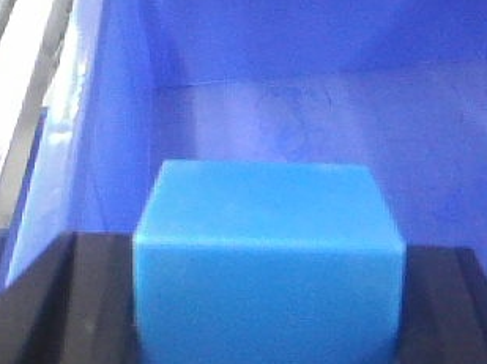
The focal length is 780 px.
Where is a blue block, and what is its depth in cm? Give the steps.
Position in the image: (270, 265)
Edges: (137, 315), (398, 318)
Apparent span = √((398 - 137)² + (318 - 315)²) = 261 px
Physical span ≈ 3.3 cm
Distance = focal length · physical span / apparent span = 780 · 3.3 / 261 = 9.9 cm
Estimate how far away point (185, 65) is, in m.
0.659
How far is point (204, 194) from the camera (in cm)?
11.4
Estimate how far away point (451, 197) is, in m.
0.551
